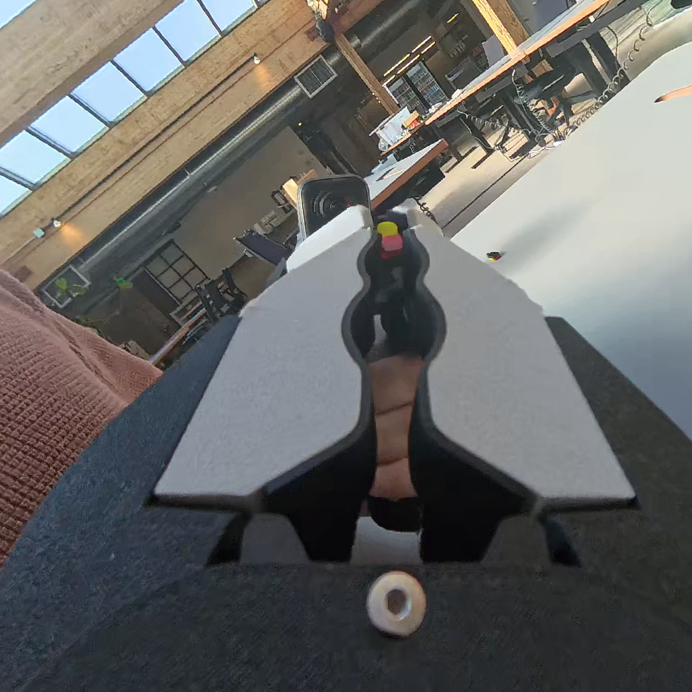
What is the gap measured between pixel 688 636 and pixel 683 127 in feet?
1.75

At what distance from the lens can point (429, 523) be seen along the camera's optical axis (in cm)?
24.0

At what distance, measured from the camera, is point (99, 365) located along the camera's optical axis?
1.119 ft

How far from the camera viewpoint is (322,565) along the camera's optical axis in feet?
0.19

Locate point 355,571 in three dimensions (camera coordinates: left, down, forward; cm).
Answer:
(-0.2, 2.4, 5.6)

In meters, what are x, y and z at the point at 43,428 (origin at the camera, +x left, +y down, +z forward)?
(0.127, 0.032, 0.230)

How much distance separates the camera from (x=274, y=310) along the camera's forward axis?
97 millimetres

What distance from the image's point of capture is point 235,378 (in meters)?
0.08

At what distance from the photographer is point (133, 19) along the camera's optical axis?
370.0 cm

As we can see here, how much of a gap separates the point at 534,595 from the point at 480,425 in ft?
0.08

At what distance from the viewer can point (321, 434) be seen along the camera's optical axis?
2.94 inches

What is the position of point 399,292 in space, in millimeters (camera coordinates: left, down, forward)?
(-21, -21, 177)

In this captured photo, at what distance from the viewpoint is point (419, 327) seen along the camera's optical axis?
10.3 centimetres

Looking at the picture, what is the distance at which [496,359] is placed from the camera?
0.274 feet
